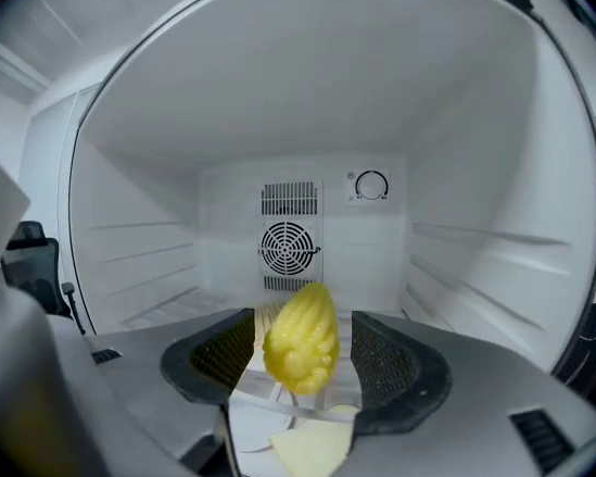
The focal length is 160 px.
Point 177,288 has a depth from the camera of 9.1 inches.
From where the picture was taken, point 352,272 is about 8.8 inches away.
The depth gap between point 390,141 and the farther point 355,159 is 1.9 inches.
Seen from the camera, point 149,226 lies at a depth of 7.2 inches.
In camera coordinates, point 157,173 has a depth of 7.2 inches.
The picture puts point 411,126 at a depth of 4.4 inches.
